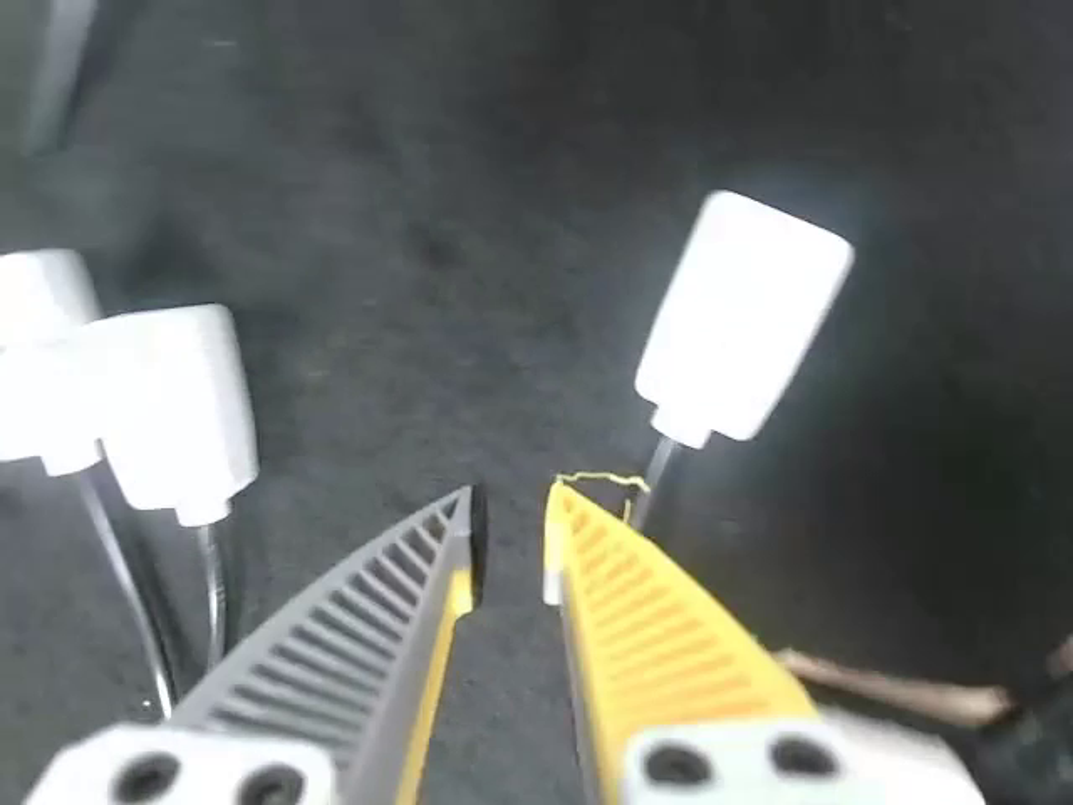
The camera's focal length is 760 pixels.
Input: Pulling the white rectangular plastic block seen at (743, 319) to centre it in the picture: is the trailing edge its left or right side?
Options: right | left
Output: right
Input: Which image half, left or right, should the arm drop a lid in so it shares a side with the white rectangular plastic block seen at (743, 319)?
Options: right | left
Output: right
